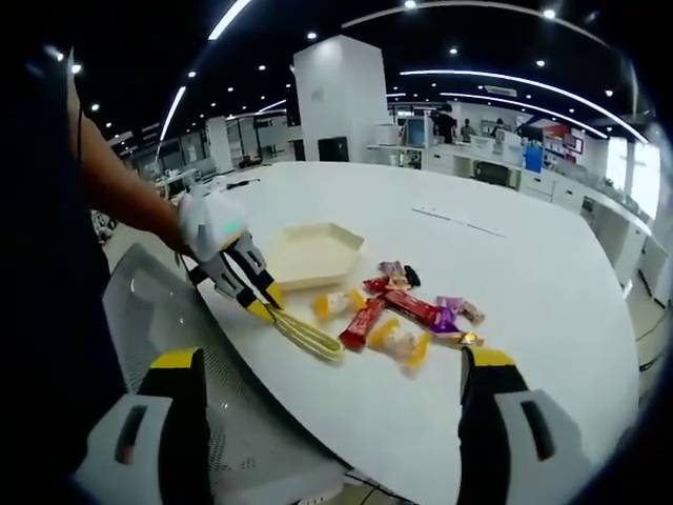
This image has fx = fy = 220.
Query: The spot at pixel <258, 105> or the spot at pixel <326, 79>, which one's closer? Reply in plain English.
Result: I'd say the spot at pixel <326, 79>.
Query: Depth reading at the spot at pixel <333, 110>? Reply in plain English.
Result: It's roughly 2.7 metres from the lens.
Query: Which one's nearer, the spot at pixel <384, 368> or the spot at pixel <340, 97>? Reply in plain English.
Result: The spot at pixel <384, 368>, I think.
